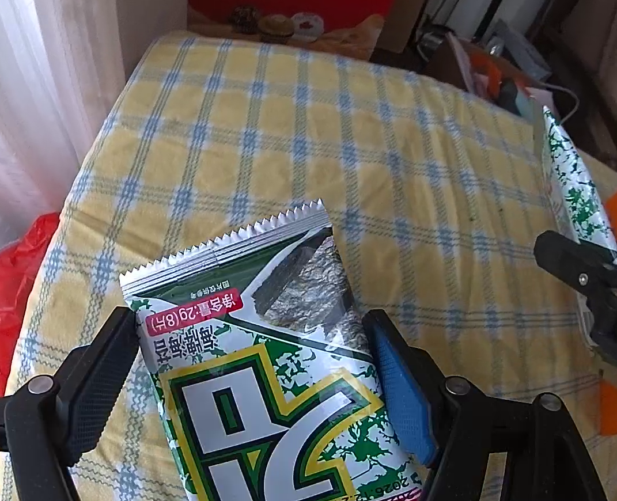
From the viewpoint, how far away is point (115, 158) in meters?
0.168

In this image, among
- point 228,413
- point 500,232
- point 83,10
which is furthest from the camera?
point 500,232

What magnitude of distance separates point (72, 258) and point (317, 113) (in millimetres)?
165

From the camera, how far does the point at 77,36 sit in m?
0.151

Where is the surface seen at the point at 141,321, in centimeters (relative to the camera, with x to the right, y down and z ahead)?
(-5.4, 2.4, 10.6)

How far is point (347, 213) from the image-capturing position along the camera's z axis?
0.606 feet

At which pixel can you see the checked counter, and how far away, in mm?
(309, 126), 207 mm

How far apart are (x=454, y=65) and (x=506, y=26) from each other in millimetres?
507

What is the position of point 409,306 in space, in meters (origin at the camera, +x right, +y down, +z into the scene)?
(0.050, 0.028, 0.171)

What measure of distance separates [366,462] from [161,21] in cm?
37.9

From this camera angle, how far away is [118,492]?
0.343 ft

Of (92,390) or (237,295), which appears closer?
(92,390)

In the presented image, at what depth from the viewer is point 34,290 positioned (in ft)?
0.436

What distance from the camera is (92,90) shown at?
192 mm

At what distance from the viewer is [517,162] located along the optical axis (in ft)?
0.815

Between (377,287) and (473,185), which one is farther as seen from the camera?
(473,185)

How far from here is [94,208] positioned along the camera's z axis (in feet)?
0.504

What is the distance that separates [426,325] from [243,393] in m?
0.104
